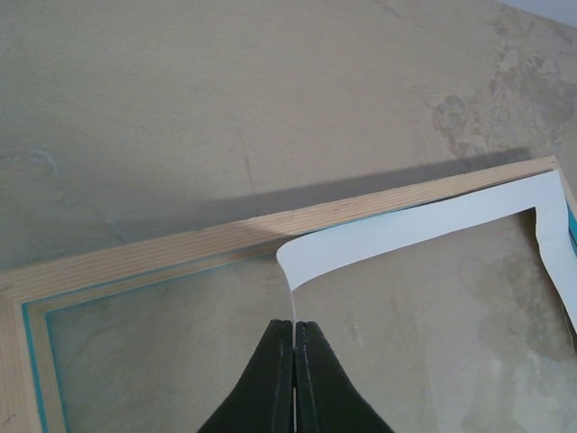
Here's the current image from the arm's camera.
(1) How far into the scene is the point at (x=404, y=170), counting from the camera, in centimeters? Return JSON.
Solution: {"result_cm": 27.5}
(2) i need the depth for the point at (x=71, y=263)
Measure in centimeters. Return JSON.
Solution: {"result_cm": 16.8}
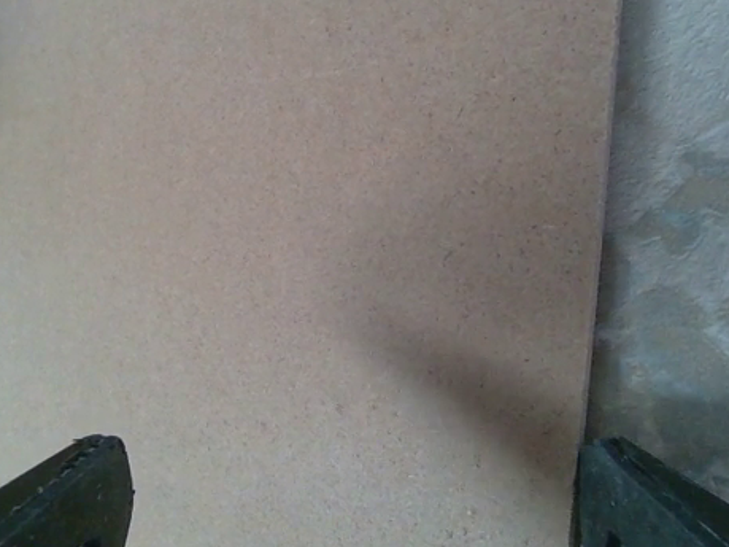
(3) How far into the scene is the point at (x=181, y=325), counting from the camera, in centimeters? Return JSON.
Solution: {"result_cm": 14.9}
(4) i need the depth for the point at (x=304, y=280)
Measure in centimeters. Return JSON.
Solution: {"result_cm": 12.5}
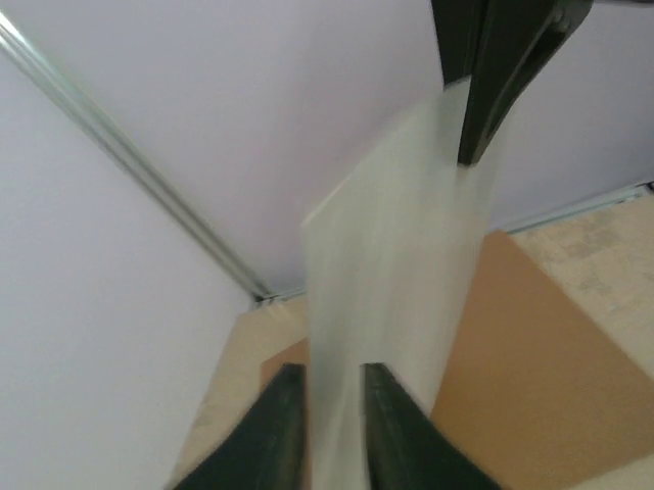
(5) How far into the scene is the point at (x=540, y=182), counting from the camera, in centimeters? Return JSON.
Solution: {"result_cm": 54.7}
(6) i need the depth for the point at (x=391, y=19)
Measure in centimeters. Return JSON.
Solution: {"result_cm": 45.5}
